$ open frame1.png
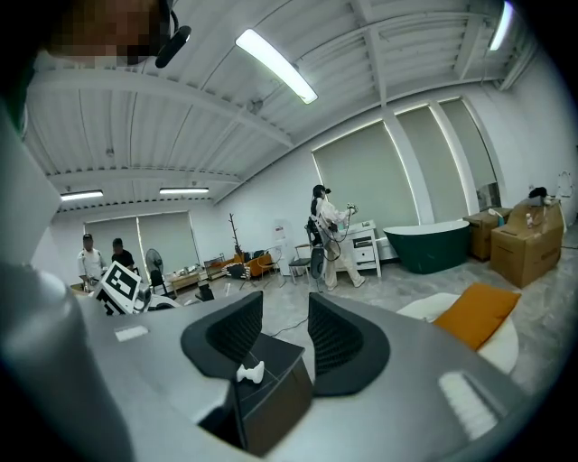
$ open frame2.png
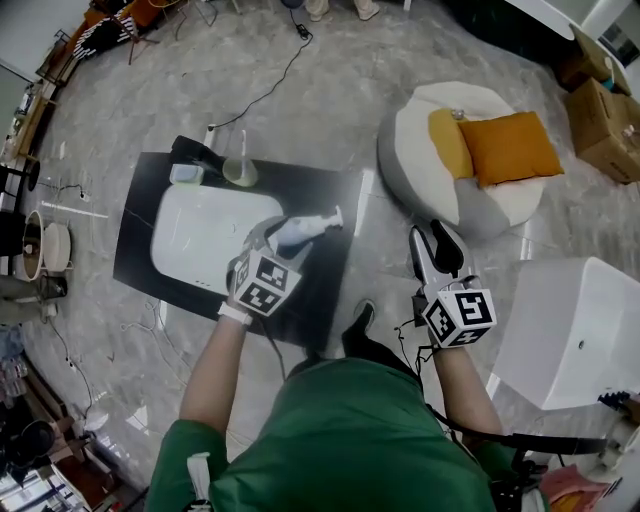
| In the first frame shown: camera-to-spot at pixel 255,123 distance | 168 centimetres |
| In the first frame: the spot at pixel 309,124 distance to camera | 218 centimetres |
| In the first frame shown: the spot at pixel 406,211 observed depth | 183 centimetres |
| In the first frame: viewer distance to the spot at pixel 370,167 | 206 centimetres |
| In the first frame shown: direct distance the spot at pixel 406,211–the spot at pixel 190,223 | 571 centimetres |
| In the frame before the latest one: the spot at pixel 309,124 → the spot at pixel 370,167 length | 137 centimetres |
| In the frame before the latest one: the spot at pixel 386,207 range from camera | 201 centimetres |
